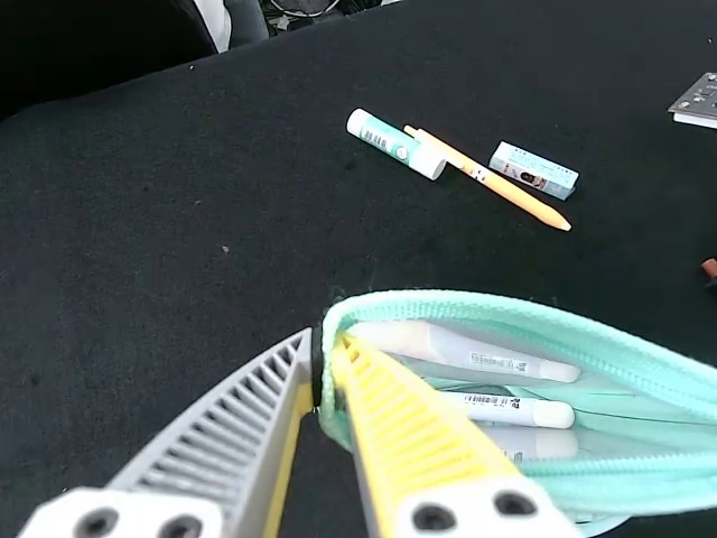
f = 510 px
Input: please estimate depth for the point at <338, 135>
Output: 0.33 meters.
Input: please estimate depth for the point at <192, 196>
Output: 0.33 meters.
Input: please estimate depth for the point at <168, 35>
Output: 0.37 meters.
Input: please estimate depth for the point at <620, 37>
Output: 0.35 meters.
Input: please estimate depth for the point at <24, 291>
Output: 0.31 meters.
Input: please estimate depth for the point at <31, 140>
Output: 0.34 meters.
